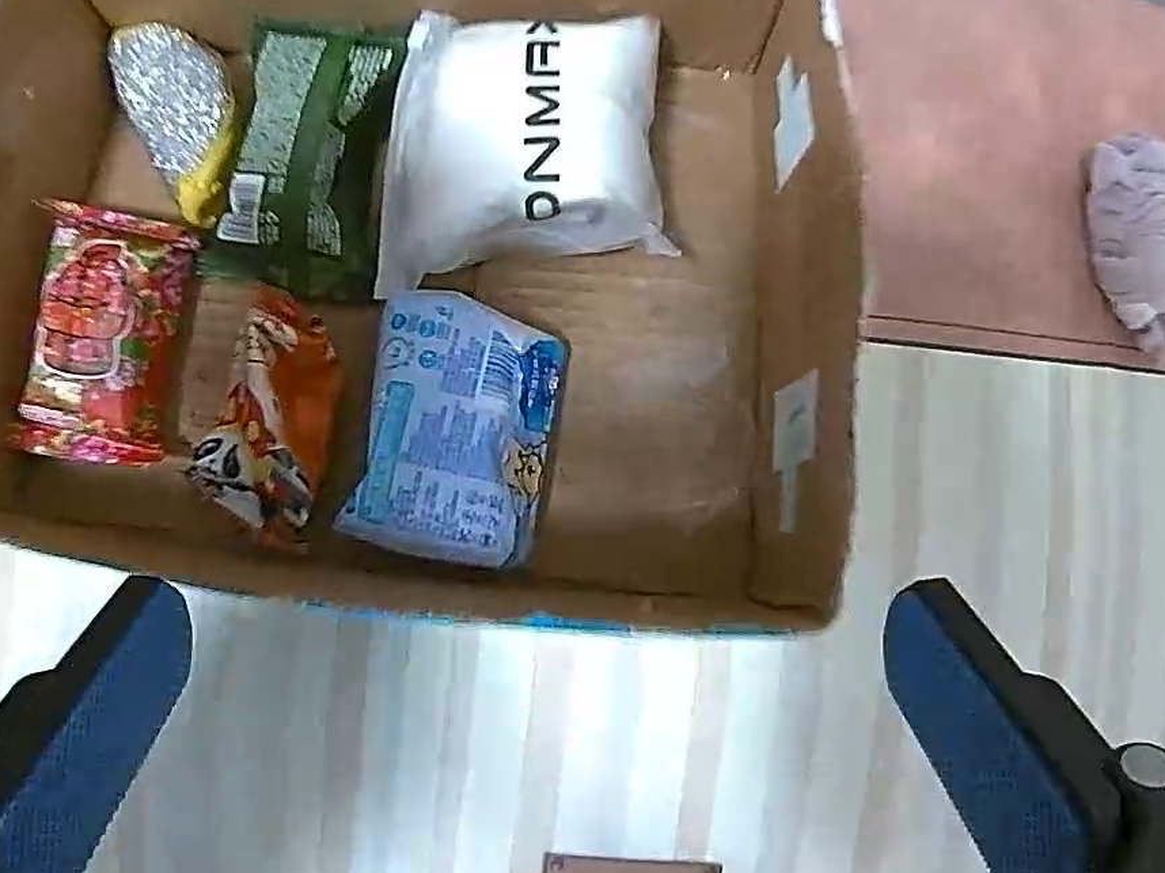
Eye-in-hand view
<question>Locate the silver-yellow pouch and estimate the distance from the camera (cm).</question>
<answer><174, 95>, 34 cm</answer>
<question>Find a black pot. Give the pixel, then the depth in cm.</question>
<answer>This image doesn't seem to have a black pot in it.</answer>
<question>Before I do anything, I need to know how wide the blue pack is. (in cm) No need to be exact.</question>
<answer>7 cm or so.</answer>
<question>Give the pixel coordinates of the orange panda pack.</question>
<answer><262, 414></answer>
